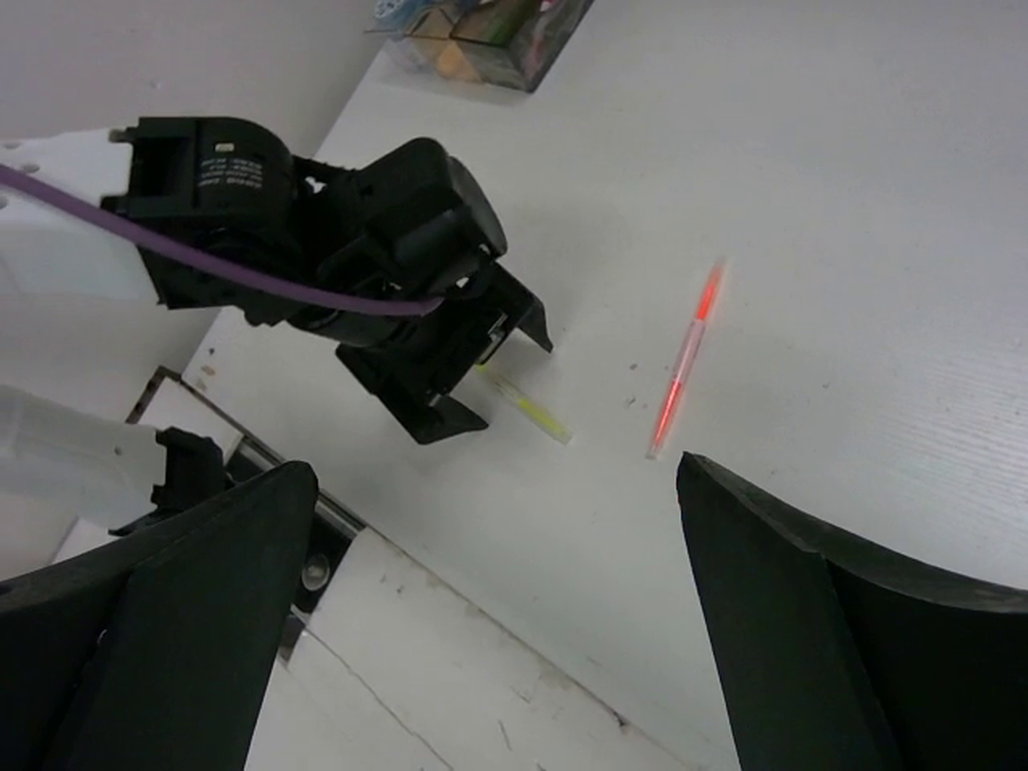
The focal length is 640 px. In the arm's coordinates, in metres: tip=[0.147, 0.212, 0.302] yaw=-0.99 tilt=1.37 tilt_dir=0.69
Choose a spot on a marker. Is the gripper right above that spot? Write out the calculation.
Marker: at (697, 328)
Where the gripper would land: (742, 612)
Gap right in the image ≈ 0.003 m
Gap up in the image ≈ 0.190 m
Image right, in the arm's axes = (cos(yaw), sin(yaw)) = (cos(-0.99), sin(-0.99)) = (0.549, -0.836)
Image up, in the arm's axes = (-sin(yaw), cos(yaw)) = (0.836, 0.549)
Move = gap right · image right + gap up · image up = 0.003 · (0.549, -0.836) + 0.190 · (0.836, 0.549) = (0.160, 0.102) m
Goal = tip + move = (0.147, 0.212) + (0.160, 0.102) = (0.307, 0.314) m
Length of the move = √(0.160² + 0.102²) = 0.190 m
Lined up (within 0.02 m)? 0.190 ≥ 0.02, so no
